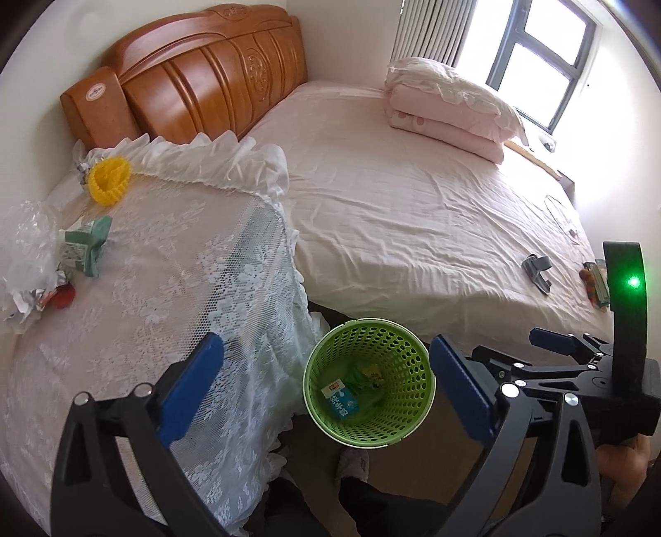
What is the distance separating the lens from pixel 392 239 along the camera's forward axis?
26.58 inches

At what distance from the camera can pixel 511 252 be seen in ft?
2.315

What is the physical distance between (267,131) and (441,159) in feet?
2.495

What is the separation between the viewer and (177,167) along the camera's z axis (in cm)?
30.1

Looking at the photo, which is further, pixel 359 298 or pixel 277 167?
pixel 359 298

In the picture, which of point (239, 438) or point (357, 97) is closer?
point (239, 438)

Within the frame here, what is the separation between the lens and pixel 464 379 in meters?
0.080

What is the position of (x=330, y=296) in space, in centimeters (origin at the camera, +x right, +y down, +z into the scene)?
(1.2, 7.0, 63.0)

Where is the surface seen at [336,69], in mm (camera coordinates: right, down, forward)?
(71, -1330, 1311)

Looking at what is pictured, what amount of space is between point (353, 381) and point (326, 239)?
0.400 meters

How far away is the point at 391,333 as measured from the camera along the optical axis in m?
0.532

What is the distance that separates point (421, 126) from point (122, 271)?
4.080 feet

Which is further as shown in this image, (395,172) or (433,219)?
(395,172)

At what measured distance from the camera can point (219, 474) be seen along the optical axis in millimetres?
224

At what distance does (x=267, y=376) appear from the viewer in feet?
1.208

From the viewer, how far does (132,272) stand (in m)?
0.217

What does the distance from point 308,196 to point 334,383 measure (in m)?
0.545
